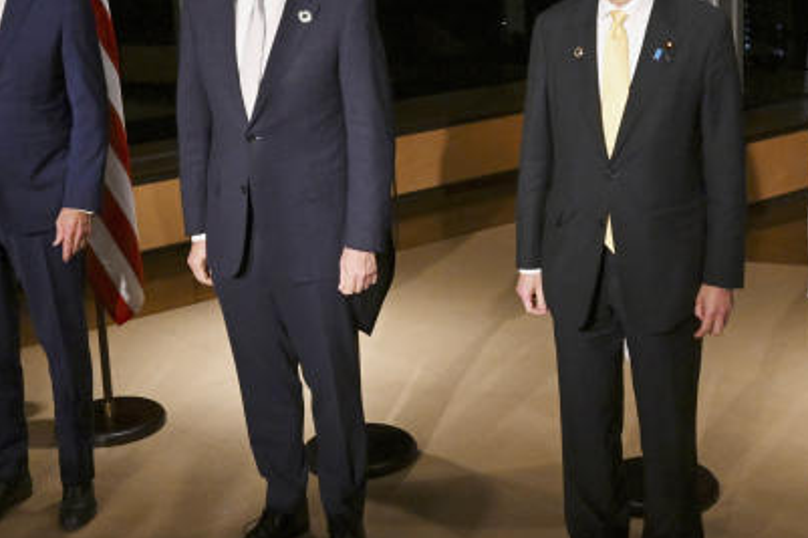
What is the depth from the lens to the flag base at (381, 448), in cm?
364.1
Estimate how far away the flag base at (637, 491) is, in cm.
332.6
